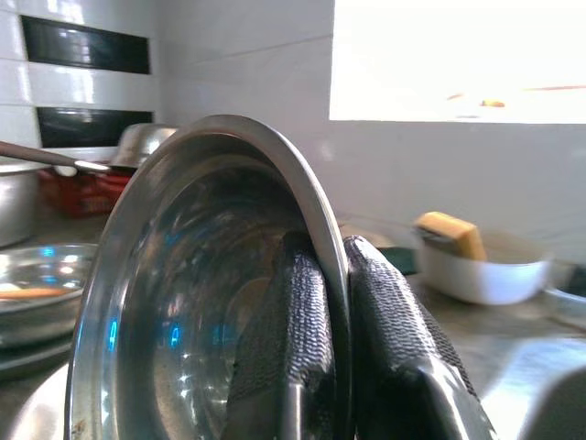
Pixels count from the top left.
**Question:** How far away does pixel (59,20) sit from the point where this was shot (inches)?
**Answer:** It's about 32.5 in away.

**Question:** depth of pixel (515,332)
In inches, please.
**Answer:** Pixel (515,332) sits about 13.5 in away.

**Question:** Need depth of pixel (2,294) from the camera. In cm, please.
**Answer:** 31.2 cm, roughly.

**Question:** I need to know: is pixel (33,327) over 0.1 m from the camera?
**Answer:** Yes

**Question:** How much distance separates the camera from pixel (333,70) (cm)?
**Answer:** 64.3 cm.

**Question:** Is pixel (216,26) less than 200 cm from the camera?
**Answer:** Yes

